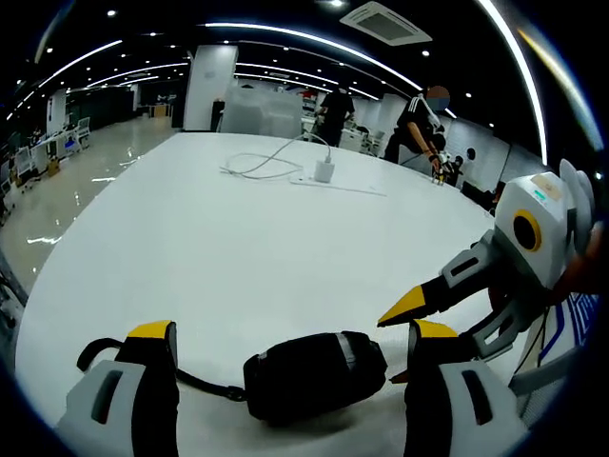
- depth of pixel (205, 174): 43 centimetres
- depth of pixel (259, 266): 24 centimetres
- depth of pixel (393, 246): 34 centimetres
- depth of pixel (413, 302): 14 centimetres
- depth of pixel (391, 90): 467 centimetres
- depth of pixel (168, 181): 37 centimetres
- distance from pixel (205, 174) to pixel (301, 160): 35 centimetres
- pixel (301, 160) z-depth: 67 centimetres
